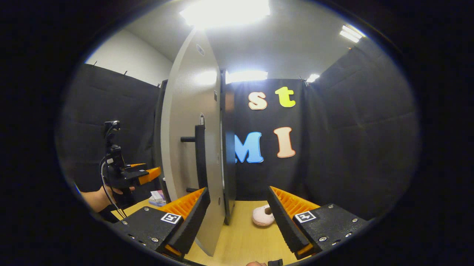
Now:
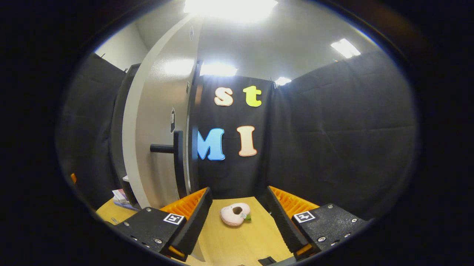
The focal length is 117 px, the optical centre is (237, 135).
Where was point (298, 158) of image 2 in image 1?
[335, 156]
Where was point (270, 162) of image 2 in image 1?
[309, 162]
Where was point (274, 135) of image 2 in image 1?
[312, 134]
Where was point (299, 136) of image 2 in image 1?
[335, 133]
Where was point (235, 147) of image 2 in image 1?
[273, 149]
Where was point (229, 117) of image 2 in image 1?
[264, 120]
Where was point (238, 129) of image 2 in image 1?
[275, 131]
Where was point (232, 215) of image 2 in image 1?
[263, 215]
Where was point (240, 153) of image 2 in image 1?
[279, 154]
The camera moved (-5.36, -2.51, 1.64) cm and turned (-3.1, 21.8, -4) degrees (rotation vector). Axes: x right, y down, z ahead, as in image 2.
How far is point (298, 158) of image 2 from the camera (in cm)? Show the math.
In image 1: (335, 156)
Lens distortion: too large to triangulate
Estimated depth: about 72.1 cm
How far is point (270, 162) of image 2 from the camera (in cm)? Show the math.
In image 1: (309, 162)
Lens distortion: too large to triangulate
Estimated depth: about 92.0 cm
